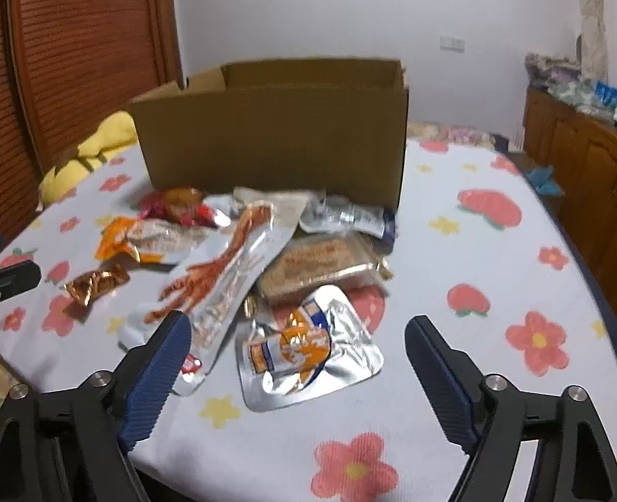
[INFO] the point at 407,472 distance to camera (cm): 12.8
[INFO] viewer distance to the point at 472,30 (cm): 145.0
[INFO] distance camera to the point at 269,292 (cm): 20.9
